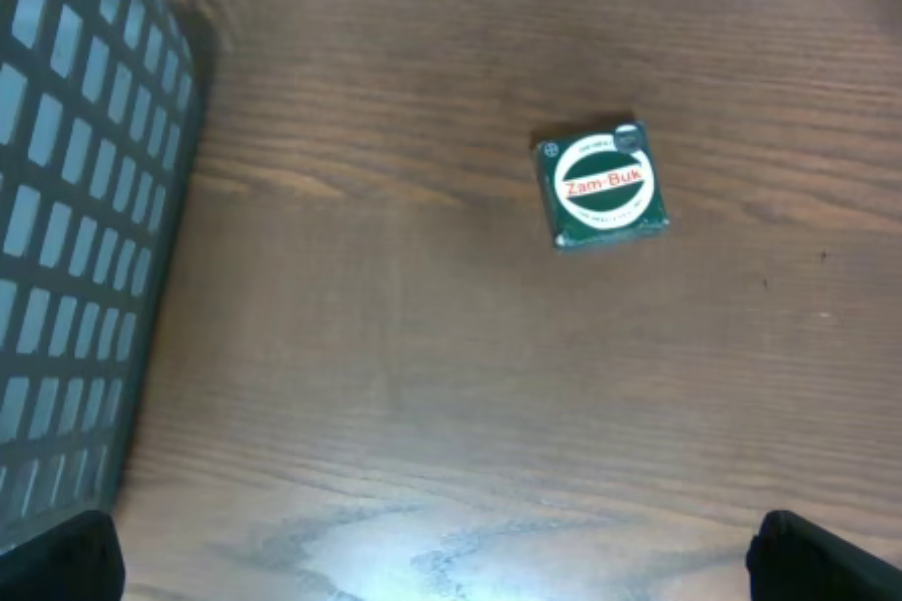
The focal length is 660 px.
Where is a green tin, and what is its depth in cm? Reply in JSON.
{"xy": [596, 172], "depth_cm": 37.5}
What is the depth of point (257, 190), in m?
0.415
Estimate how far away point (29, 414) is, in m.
0.273
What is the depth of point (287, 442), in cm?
39.4
